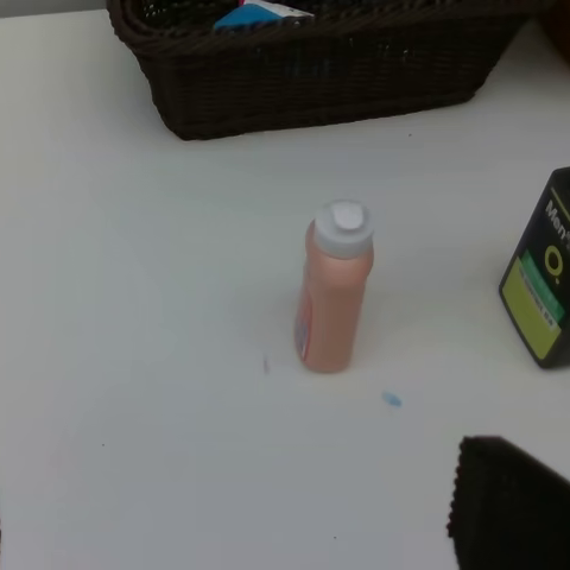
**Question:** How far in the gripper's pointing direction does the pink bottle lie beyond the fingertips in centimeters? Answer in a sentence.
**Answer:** To be level with the pink bottle, the gripper must still advance 22.8 cm.

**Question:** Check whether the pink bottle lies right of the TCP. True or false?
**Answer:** true

